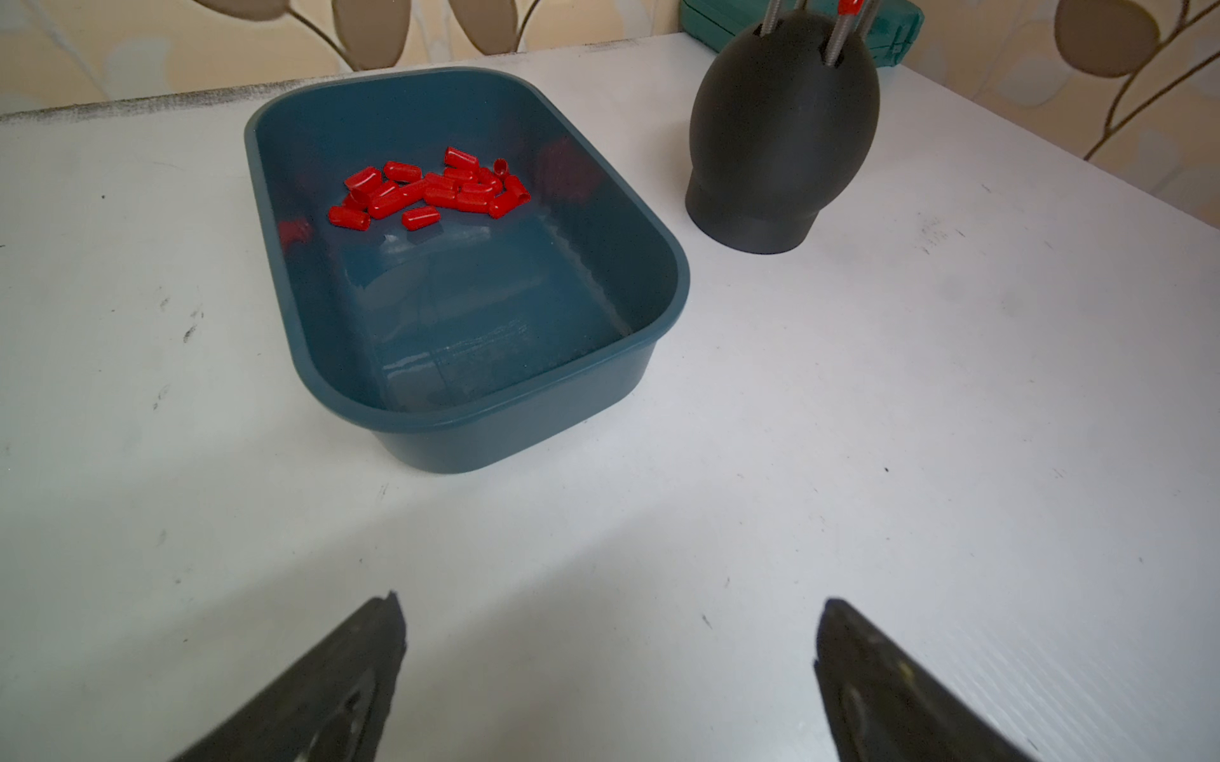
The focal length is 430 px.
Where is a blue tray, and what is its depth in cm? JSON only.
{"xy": [476, 329], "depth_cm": 24.5}
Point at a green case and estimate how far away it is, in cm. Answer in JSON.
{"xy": [705, 25], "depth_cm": 51.3}
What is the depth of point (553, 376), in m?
0.155
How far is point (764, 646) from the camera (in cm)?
17.2
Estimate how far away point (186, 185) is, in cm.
29.4
